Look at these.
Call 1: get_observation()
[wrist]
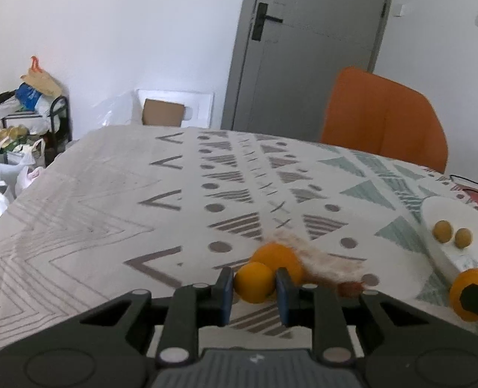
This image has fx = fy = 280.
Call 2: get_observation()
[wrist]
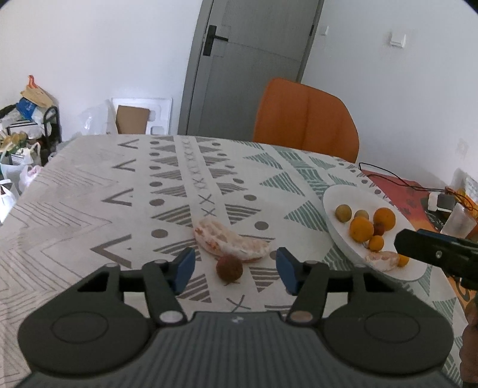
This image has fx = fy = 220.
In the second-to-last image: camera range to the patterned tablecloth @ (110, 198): 0.25 m.
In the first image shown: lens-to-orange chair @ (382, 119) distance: 0.73 m.
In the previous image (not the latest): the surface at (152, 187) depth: 0.28 m.
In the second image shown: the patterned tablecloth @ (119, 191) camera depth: 0.27 m.
